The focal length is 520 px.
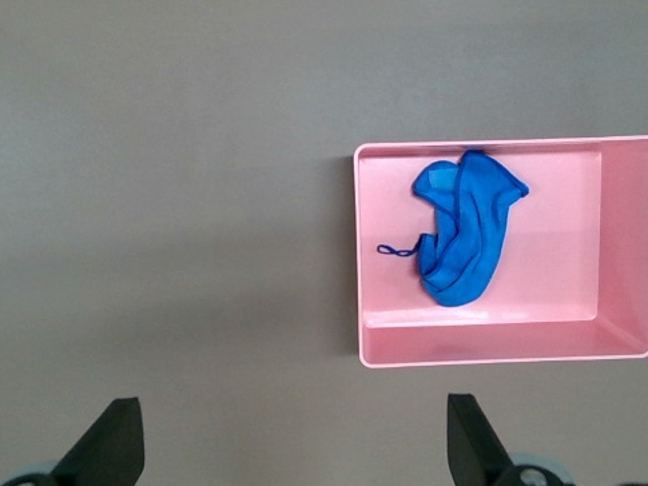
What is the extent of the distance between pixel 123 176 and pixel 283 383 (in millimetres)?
330

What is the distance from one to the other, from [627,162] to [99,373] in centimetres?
69.2

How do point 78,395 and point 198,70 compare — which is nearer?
point 198,70

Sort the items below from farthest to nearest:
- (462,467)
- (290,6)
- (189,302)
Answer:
(189,302) → (290,6) → (462,467)

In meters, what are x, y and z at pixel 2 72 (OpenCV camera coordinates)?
(-0.389, -0.206, 0.613)

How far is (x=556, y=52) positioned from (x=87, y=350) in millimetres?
690

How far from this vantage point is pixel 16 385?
68.2cm

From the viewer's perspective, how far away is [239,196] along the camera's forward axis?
635 millimetres

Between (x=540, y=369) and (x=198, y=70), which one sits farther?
(x=540, y=369)

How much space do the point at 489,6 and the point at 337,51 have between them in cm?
18.7

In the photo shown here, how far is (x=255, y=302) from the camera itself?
0.658 meters

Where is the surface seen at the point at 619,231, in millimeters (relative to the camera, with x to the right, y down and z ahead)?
(345, -14, 598)

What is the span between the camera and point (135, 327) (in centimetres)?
66.6

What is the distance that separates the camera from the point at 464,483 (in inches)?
5.24

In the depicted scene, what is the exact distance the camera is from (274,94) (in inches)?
24.11

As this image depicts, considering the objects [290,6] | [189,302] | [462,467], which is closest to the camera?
[462,467]

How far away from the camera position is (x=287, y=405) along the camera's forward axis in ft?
2.236

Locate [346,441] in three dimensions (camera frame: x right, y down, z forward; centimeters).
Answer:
(3.0, 25.9, 68.9)

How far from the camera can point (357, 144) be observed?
622mm

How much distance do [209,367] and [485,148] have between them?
440 mm

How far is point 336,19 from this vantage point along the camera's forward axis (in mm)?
596

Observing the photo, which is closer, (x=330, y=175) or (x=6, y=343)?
(x=330, y=175)

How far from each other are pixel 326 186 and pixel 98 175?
28.1cm
